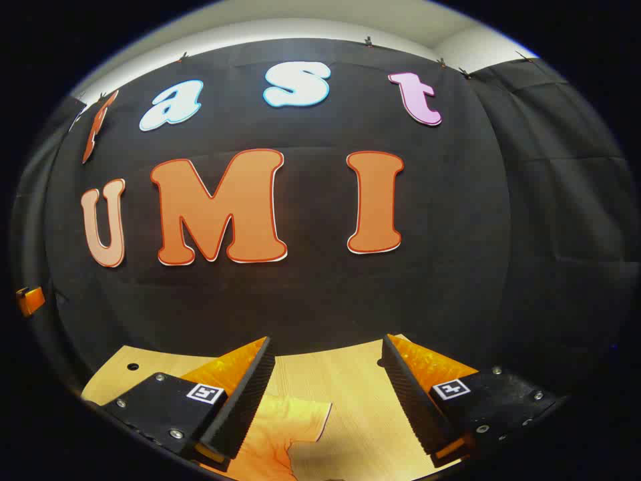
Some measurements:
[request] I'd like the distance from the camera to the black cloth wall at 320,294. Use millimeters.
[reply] 548
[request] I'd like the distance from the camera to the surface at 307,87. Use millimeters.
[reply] 445
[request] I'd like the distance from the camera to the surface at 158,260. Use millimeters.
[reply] 463
